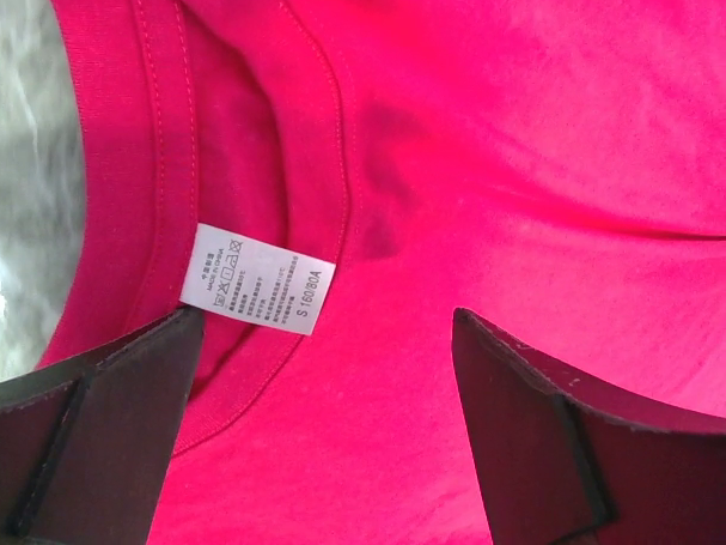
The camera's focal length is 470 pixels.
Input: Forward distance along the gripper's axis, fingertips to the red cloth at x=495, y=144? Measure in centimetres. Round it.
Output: About 6 centimetres
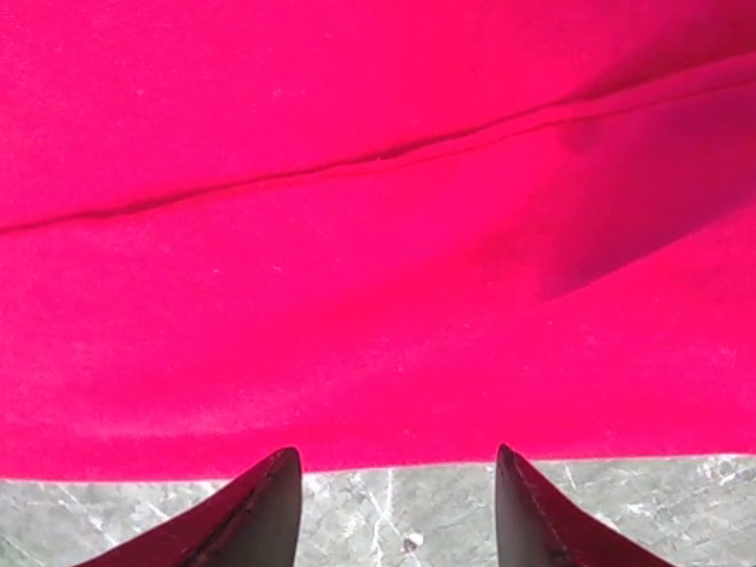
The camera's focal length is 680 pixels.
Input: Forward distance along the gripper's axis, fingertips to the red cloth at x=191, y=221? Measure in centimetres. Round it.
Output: About 7 centimetres
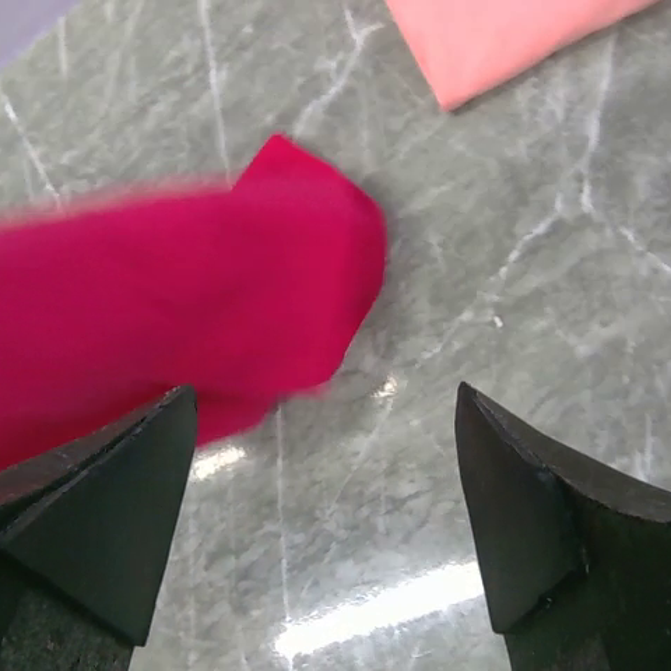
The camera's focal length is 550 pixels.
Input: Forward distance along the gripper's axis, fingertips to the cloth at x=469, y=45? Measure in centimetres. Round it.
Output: About 27 centimetres
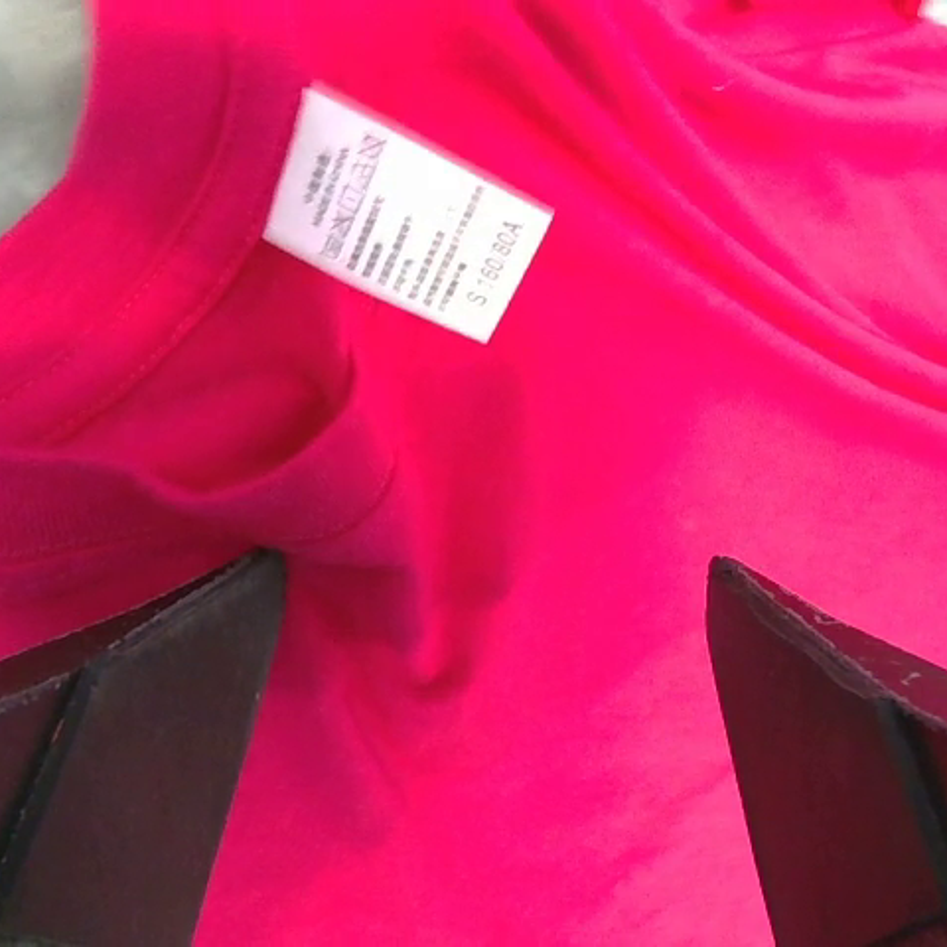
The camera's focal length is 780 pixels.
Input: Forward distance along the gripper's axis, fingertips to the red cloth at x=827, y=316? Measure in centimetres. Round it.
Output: About 10 centimetres
